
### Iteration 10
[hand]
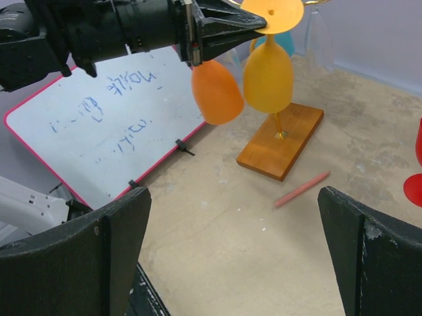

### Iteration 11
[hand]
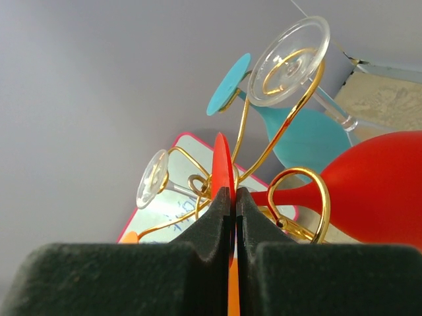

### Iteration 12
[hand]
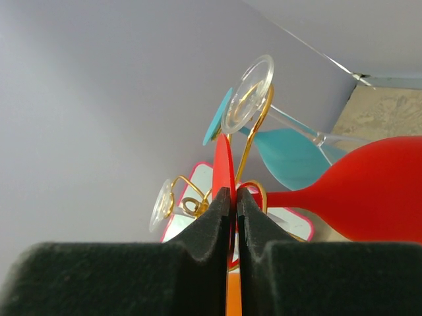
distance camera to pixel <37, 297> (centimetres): 3.2
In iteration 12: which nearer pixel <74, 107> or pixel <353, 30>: pixel <353, 30>
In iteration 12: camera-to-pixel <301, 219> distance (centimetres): 54.9
